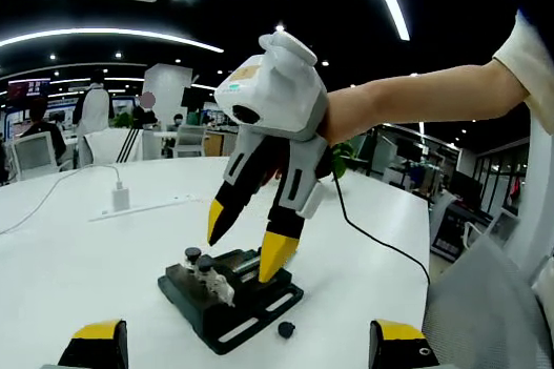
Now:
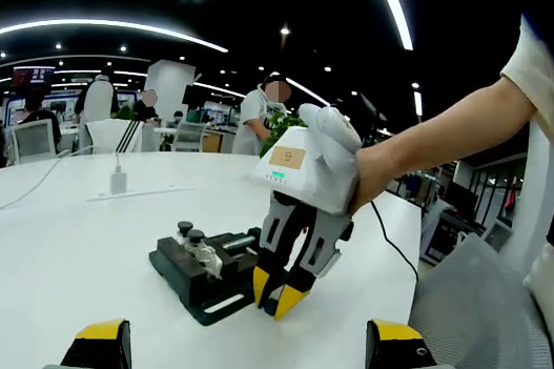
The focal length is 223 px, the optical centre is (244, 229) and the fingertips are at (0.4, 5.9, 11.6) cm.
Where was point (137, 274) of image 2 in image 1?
[146, 300]
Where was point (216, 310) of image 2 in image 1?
[230, 338]
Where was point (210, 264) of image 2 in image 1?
[222, 292]
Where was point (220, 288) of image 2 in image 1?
[233, 316]
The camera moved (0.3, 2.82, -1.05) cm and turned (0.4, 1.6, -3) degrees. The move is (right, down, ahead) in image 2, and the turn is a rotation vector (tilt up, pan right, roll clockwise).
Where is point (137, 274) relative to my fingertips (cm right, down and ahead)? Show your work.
Match in image 1: (146, 300)
Lens distortion: too large to triangulate
Depth by eye ≈ 24.6 cm
Right of the camera ≈ -13.2 cm
Down from the camera ≈ 5.6 cm
From the fingertips = (right, down, depth) − fingertips = (-13.2, 5.6, 24.6) − (0.4, 5.9, 11.6) = (-13.6, -0.3, 13.0) cm
Would the fingertips close on that exact spot? no
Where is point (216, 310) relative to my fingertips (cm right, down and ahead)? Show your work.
Match in image 1: (230, 338)
Lens distortion: too large to triangulate
Depth by eye ≈ 22.5 cm
Right of the camera ≈ -3.1 cm
Down from the camera ≈ 8.7 cm
From the fingertips = (right, down, depth) − fingertips = (-3.1, 8.7, 22.5) − (0.4, 5.9, 11.6) = (-3.5, 2.8, 10.9) cm
Would the fingertips close on that exact spot? no
